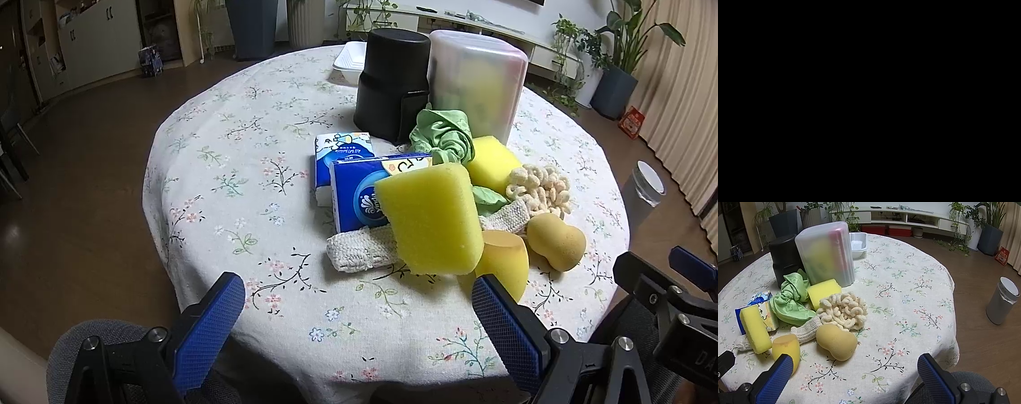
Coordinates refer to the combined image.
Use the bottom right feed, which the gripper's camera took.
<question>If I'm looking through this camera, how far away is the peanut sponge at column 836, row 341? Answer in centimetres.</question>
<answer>18.0 cm</answer>
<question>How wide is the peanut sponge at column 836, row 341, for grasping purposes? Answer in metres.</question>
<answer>0.033 m</answer>
